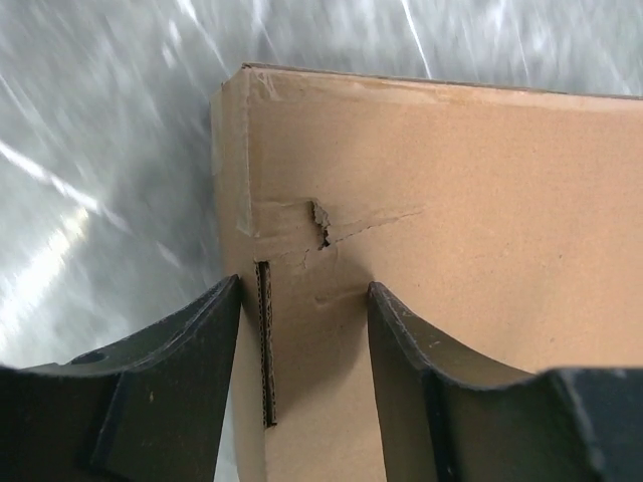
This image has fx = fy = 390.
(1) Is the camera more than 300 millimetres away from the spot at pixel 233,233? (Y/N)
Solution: N
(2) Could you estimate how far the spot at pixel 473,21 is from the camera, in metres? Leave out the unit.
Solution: 0.228
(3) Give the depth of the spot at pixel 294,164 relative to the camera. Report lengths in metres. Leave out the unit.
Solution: 0.127
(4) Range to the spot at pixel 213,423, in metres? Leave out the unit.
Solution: 0.102
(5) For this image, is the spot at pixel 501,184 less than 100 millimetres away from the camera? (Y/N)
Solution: N
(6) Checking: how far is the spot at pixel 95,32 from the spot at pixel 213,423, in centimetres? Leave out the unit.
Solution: 15.3
